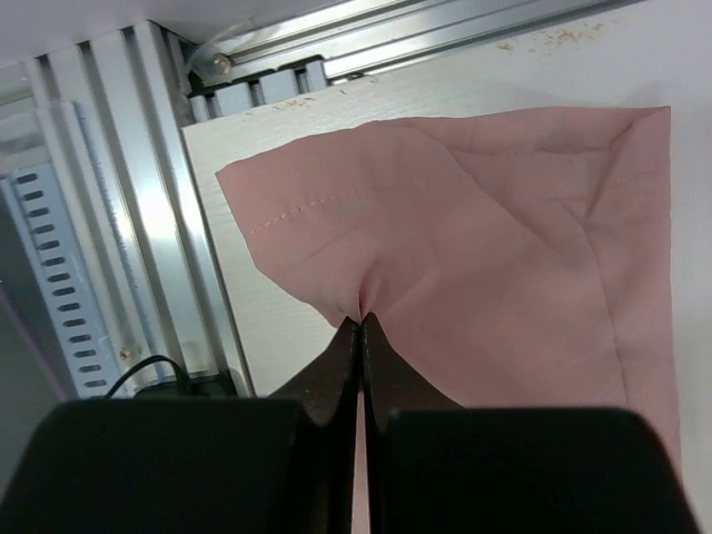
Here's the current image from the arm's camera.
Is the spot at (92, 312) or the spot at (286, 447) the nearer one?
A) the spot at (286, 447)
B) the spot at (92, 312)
A)
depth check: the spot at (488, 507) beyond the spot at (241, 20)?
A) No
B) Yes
A)
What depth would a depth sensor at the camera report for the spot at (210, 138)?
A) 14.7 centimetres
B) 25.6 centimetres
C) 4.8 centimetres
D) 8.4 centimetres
B)
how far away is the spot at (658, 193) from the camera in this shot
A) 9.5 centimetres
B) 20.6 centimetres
B)
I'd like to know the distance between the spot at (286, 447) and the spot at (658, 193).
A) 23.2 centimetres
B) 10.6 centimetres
A)
